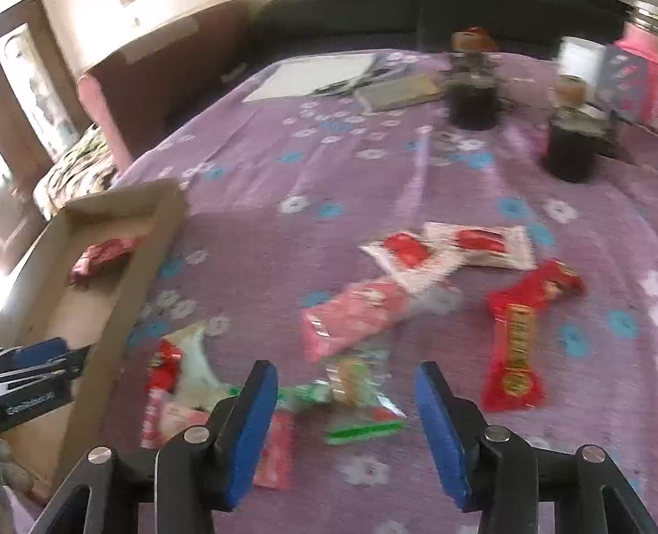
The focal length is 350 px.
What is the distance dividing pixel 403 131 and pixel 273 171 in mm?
149

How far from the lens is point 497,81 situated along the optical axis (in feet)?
1.017

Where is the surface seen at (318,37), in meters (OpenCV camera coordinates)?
(-0.058, -1.027, 1.290)

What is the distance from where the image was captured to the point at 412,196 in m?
0.275

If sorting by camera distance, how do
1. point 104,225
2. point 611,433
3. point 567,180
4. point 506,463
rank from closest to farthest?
point 506,463
point 611,433
point 567,180
point 104,225

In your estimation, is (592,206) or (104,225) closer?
(592,206)

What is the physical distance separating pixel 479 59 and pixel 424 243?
0.972ft

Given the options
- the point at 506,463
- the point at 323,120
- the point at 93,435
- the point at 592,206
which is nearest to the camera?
the point at 506,463

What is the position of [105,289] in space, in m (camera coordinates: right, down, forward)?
(-0.214, 0.019, 0.279)

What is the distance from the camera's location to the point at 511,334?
0.536ft

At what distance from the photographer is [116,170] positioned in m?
1.397

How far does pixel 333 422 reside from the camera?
0.175 m

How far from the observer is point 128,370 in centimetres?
22.1

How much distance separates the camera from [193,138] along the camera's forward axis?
1.494 feet

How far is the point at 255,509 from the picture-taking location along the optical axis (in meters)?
0.148

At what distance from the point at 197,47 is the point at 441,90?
138.4 centimetres

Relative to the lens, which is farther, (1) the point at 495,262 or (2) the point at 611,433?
(1) the point at 495,262

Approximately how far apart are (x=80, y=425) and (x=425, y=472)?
0.719ft

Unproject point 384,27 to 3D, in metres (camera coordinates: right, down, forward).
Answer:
(0.219, -0.998, 1.162)

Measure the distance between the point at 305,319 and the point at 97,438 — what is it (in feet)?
0.596

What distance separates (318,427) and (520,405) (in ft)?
0.370

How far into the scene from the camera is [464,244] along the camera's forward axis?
0.221 meters

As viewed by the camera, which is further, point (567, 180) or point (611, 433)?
point (567, 180)
